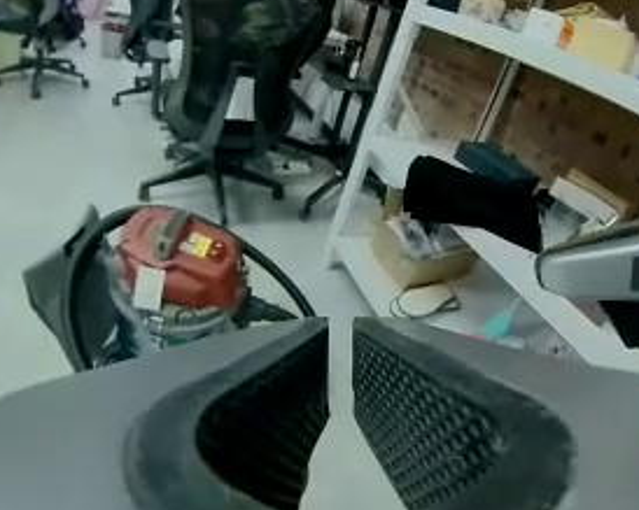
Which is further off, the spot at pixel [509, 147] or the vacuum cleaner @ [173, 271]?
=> the spot at pixel [509, 147]
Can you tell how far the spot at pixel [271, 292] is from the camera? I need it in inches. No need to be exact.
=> about 52 in
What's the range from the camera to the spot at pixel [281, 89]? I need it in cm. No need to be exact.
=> about 123 cm
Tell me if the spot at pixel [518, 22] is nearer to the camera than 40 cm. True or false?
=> false
